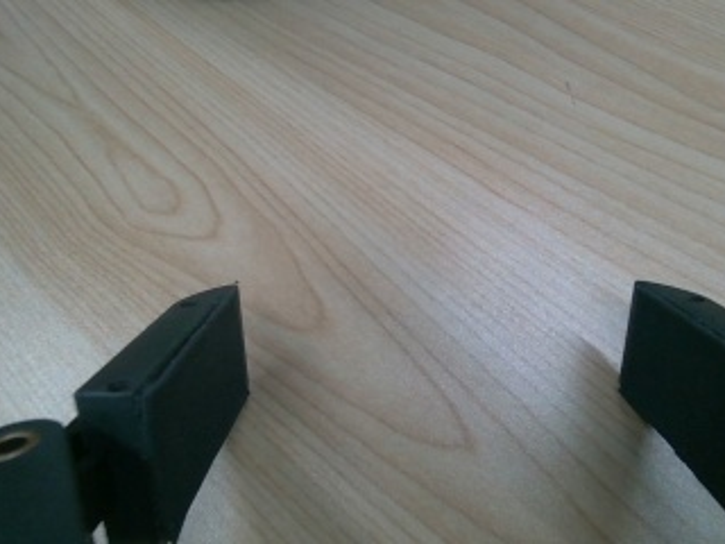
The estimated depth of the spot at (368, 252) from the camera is 0.12 metres.
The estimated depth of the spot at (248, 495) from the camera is 0.09 metres.
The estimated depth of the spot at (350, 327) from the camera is 0.11 metres.
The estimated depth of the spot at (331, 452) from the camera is 0.09 metres.
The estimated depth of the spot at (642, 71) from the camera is 0.14 metres.
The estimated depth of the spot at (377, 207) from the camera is 0.12 metres.
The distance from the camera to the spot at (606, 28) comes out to 0.16 metres.
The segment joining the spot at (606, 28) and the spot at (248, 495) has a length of 0.17 metres.
